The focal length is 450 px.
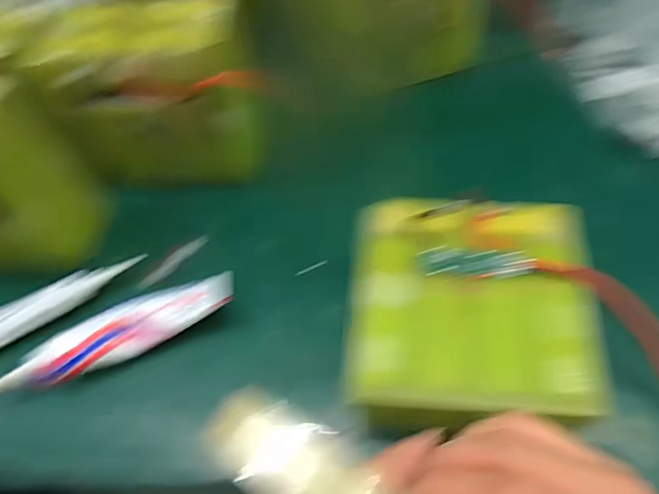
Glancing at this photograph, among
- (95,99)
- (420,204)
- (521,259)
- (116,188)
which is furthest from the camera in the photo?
(116,188)

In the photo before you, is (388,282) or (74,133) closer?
(388,282)

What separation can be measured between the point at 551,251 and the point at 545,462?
170 mm

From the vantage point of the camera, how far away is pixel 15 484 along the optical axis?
0.36 m

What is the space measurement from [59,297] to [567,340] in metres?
0.40

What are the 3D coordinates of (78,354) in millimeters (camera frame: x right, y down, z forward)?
(-190, 83, 359)

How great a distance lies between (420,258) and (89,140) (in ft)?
0.98

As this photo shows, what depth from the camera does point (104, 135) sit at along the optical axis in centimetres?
40.0

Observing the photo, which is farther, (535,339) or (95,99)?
(95,99)

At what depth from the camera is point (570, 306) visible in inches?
10.27

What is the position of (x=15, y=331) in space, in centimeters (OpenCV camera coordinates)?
(-26.1, 7.1, 39.9)

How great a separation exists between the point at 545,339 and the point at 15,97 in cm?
40.2

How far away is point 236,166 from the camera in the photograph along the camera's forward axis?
18.55 inches

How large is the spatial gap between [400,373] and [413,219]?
4.36 inches

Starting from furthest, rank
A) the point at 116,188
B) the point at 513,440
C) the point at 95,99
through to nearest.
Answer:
1. the point at 116,188
2. the point at 95,99
3. the point at 513,440

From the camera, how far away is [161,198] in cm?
46.9

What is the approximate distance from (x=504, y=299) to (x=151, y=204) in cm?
35.6

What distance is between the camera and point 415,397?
25.4 centimetres

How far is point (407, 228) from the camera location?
1.022 ft

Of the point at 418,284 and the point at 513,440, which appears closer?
the point at 513,440

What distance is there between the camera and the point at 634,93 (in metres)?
0.44

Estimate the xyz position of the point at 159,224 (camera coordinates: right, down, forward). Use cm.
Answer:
(-17.4, -2.3, 48.0)

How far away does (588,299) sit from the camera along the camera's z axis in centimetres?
26.5
